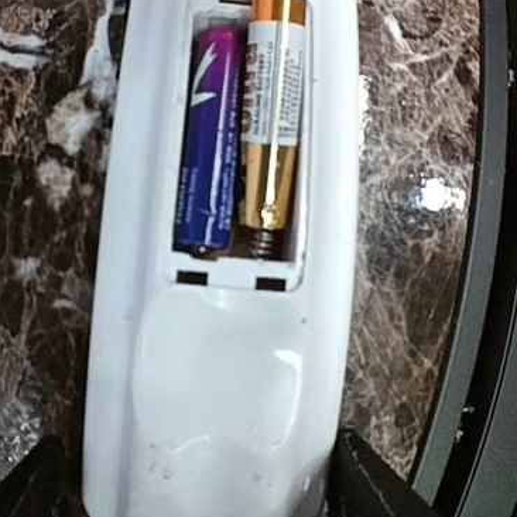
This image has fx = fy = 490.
Operator: Along the tool's up/down axis, how far is the white remote control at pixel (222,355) from the gripper's pointing line?
A) down 0.031 m B) up 0.031 m
Robot: B
Operator: What's the depth of the white remote control in this frame?
A) 0.079 m B) 0.171 m C) 0.370 m D) 0.800 m
Robot: A
Operator: What is the lateral distance, with direction, from the gripper tips to the white remote control?
Robot: Right 0.003 m
